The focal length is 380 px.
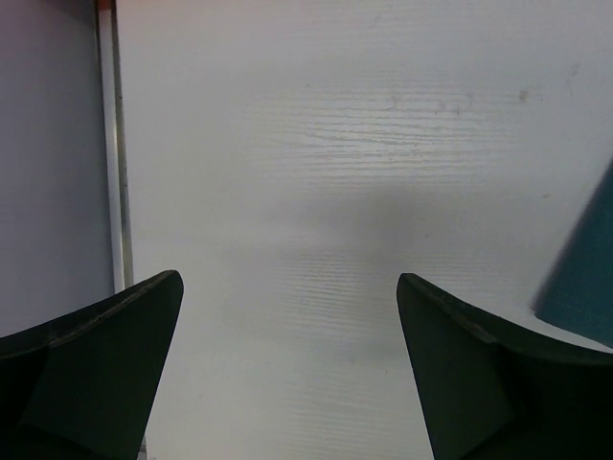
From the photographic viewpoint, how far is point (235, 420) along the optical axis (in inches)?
11.94

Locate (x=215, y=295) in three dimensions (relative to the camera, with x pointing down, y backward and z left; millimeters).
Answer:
(46, -290, 67)

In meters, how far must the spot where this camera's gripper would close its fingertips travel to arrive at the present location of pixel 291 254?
0.12

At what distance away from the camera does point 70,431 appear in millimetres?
80

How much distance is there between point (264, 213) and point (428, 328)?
0.18m

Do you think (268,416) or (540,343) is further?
(268,416)

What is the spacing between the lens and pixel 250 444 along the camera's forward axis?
30.3 cm

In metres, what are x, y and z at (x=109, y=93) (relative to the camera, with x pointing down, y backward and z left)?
(-0.116, -0.303, 0.158)

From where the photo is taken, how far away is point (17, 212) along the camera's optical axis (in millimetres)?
273

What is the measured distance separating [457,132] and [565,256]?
0.10 m

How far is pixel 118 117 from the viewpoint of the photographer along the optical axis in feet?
0.99

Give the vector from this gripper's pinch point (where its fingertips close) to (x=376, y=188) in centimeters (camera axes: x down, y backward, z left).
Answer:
(-4.9, -10.2, -5.5)

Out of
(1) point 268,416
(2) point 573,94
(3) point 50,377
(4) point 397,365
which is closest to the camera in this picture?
(3) point 50,377

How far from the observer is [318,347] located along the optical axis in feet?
0.91

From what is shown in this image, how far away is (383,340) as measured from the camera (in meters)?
0.27

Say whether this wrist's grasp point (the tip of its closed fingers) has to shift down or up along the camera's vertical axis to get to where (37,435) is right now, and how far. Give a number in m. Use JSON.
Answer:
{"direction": "down", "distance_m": 0.021}

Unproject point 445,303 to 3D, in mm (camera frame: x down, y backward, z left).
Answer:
(19, -105, -40)

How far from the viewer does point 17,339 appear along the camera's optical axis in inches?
3.17

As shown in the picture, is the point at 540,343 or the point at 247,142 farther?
the point at 247,142

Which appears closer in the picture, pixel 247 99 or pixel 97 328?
pixel 97 328

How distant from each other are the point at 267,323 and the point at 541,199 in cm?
20.4

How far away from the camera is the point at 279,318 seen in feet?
0.92

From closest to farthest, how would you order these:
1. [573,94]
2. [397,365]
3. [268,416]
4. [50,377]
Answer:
1. [50,377]
2. [573,94]
3. [397,365]
4. [268,416]

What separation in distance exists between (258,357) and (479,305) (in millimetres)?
165

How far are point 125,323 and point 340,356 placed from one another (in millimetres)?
198

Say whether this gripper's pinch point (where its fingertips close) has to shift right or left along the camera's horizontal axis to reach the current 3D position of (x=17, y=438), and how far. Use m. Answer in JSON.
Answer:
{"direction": "left", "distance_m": 0.047}

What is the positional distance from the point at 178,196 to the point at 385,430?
0.768 ft
